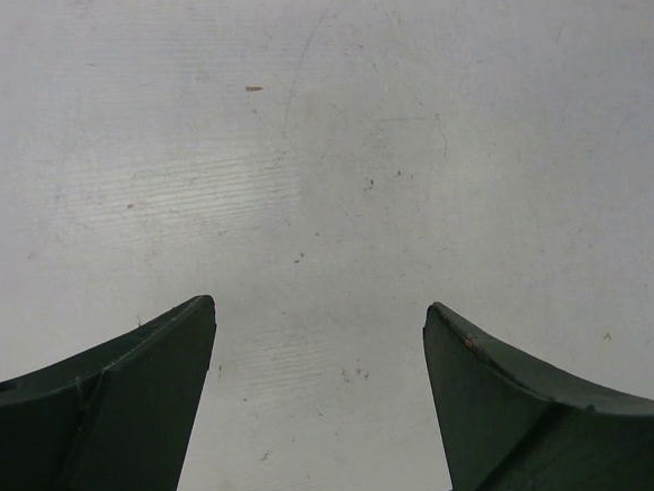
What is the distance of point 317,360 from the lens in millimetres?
342

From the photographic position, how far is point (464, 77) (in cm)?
36.0

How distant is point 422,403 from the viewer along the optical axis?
360 millimetres

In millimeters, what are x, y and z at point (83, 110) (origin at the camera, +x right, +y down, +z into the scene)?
(-168, -93, 306)

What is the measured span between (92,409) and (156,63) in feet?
0.974

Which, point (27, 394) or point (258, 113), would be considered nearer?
point (27, 394)

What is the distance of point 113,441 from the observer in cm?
8.2

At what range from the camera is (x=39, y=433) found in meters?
0.062

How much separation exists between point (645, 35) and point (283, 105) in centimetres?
33.5

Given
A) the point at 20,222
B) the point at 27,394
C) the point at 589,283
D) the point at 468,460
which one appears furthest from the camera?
the point at 589,283

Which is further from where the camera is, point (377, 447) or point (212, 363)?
point (377, 447)

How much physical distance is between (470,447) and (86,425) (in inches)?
3.08

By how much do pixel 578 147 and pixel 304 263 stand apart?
262 mm

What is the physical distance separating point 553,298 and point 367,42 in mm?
267

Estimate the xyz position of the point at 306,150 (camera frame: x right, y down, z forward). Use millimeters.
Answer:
(-16, -71, 336)

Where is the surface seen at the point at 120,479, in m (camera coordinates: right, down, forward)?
(-0.041, 0.046, 0.085)

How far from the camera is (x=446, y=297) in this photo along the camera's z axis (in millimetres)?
362

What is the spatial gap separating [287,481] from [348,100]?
0.301 meters

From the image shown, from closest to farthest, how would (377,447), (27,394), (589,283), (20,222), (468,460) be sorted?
(27,394) → (468,460) → (20,222) → (377,447) → (589,283)

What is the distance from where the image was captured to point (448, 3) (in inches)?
13.99

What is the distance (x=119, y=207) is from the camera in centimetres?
31.2

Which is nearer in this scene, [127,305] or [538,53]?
[127,305]

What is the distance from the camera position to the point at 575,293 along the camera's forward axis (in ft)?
1.266
